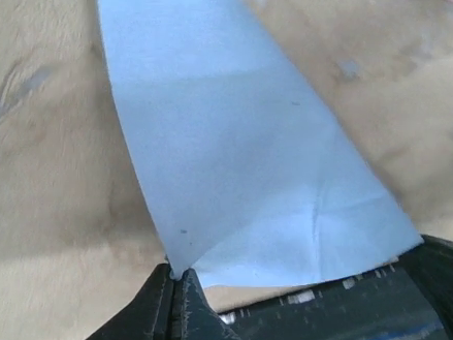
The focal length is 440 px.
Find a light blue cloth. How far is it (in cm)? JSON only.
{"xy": [276, 214], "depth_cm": 16.8}
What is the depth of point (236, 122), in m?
0.142
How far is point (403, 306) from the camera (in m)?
0.246
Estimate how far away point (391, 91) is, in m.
0.156
